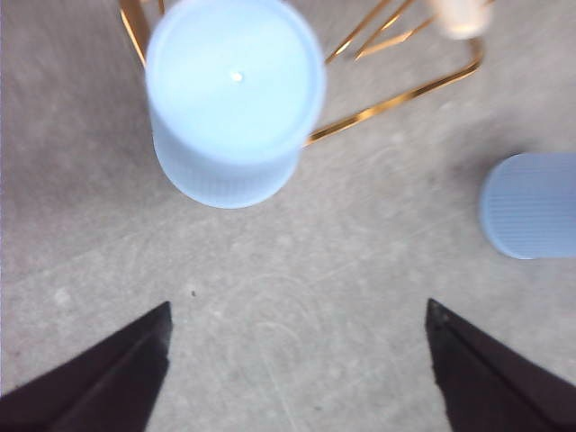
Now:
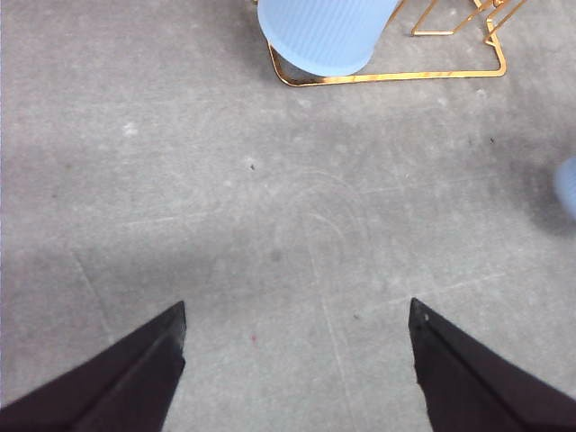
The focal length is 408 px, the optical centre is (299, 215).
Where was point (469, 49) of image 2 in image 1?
[433, 47]
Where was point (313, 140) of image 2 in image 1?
[252, 241]
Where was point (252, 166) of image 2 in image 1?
[193, 293]
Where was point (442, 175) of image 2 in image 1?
[398, 234]
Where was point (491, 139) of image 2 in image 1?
[458, 169]
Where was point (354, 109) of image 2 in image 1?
[292, 186]
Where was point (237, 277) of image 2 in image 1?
[201, 406]
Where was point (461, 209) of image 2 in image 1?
[420, 266]
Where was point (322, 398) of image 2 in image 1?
out of view
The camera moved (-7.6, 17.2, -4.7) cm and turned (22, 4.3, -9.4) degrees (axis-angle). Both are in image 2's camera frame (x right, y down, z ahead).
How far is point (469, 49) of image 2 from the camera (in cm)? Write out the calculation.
In image 1: (433, 47)
Lens distortion: small
Corrected for the turn = (433, 47) rotated by (-22, -4.3, 9.4) degrees = (403, 233)
Shift in y = 233 − 49 = 184 px
Pixels from centre = 233 − 215 = 18 px
Depth = (focal length × move down − pixels from centre × move ahead) ÷ shift = (408 × 17.2 − 18 × (-4.7)) ÷ 184 = (7017.6 − (-84.6)) ÷ 184 = 7102.2 ÷ 184 = 38.6 cm
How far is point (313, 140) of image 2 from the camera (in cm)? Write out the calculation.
In image 1: (252, 241)
Lens distortion: small
Corrected for the turn = (252, 241) rotated by (-22, -4.3, 9.4) degrees = (196, 399)
Shift in y = 399 − 140 = 259 px
Pixels from centre = 399 − 215 = 184 px
Depth = (focal length × move down − pixels from centre × move ahead) ÷ shift = (408 × 17.2 − 184 × (-4.7)) ÷ 259 = (7017.6 − (-864.8)) ÷ 259 = 7882.4 ÷ 259 = 30.4 cm
